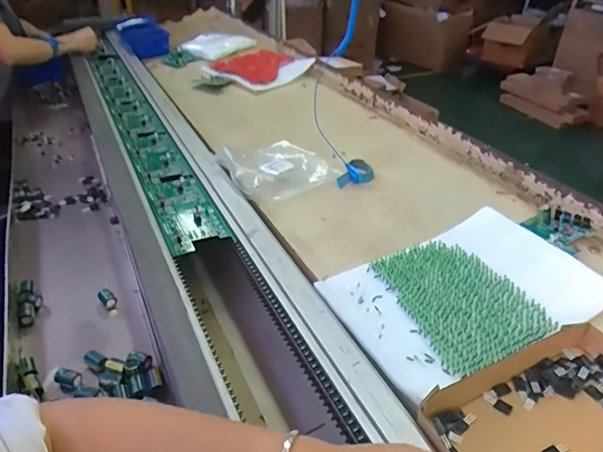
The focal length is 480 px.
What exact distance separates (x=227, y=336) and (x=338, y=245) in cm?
21.5

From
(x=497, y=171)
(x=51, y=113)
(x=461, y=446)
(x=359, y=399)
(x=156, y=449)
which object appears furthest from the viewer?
(x=51, y=113)

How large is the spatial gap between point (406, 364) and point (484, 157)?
0.506 meters

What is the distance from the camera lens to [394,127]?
1.096 m

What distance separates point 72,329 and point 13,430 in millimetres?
381

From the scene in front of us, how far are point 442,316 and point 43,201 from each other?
2.569 feet

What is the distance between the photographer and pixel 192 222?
2.557 feet

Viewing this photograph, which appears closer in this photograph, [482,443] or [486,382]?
[482,443]

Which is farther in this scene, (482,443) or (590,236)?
(590,236)

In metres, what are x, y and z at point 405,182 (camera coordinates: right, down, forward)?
(0.184, -0.077, 0.857)

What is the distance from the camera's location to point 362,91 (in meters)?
1.218

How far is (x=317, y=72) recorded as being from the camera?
140.3 centimetres

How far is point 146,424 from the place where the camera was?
336mm

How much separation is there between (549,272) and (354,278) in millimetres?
252

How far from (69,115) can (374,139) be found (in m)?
1.009

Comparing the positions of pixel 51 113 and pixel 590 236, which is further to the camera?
pixel 51 113

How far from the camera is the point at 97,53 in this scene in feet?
6.097

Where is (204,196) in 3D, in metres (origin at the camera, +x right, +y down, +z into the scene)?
(-0.177, -0.053, 0.878)

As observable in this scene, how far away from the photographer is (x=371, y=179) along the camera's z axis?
0.887 meters

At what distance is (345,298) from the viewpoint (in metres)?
0.610

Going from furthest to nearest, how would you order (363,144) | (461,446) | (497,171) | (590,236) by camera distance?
1. (363,144)
2. (497,171)
3. (590,236)
4. (461,446)

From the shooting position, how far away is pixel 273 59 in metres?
1.518

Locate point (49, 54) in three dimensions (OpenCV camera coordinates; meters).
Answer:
(-0.823, -0.561, 1.573)
